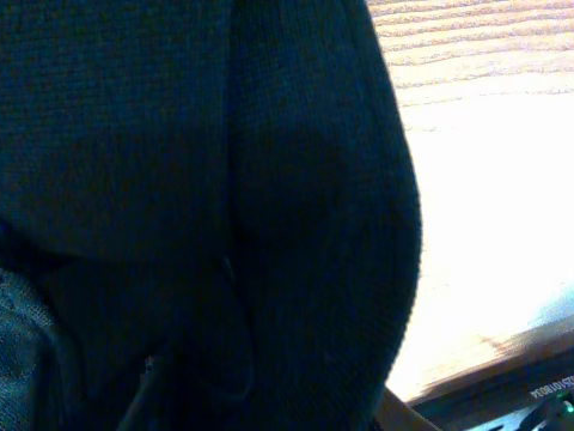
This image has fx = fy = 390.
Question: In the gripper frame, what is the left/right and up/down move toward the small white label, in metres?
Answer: Right: 0.247 meters, then down: 0.169 meters

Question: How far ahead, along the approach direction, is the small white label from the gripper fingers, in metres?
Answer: 0.136 meters

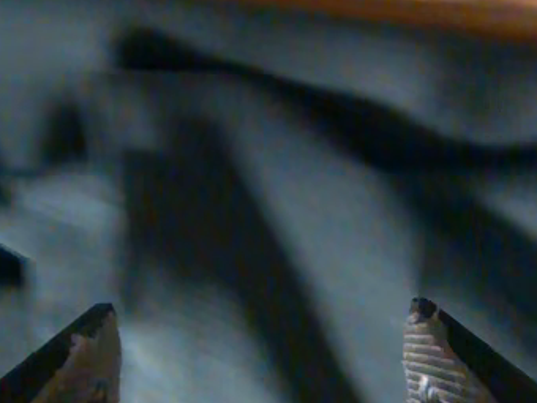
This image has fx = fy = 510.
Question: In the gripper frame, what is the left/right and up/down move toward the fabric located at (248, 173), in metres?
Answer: Left: 0.003 meters, then up: 0.015 meters

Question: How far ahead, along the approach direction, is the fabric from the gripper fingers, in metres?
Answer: 0.040 meters

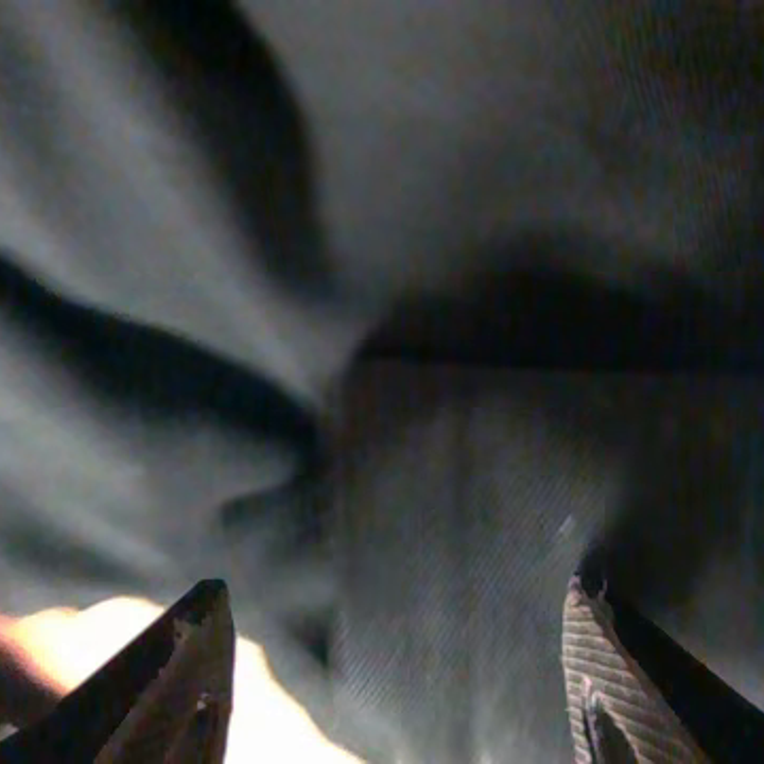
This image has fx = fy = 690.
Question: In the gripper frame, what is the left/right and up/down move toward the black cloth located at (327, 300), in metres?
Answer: Left: 0.012 meters, then up: 0.034 meters

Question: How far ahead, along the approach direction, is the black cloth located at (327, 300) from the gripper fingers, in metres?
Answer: 0.042 meters

